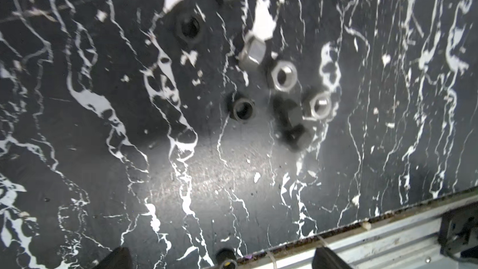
If paint floods the photo upward from the bottom, does the black nut at (190, 24) stay clear of it longer than the small shiny silver hex nut at (317, 104)?
yes
If my eyes are on the black nut at (190, 24) and I'm where the camera is, should I glance right or left to spot the small shiny silver hex nut at (317, 104)?
right
To check whether a tray fits between them, you run a ruler from the black nut at (190, 24) toward the small shiny silver hex nut at (317, 104). Which way in the picture does it point, right or left?
right
